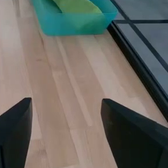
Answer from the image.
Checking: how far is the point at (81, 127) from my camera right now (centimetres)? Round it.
around 32 cm
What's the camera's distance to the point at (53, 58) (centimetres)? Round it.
around 40 cm
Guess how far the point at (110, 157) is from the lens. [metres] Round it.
around 0.31 m
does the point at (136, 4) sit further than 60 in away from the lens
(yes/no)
yes
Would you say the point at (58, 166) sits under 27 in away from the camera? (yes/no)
yes
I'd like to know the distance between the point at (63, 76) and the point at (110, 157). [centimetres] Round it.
around 17 cm
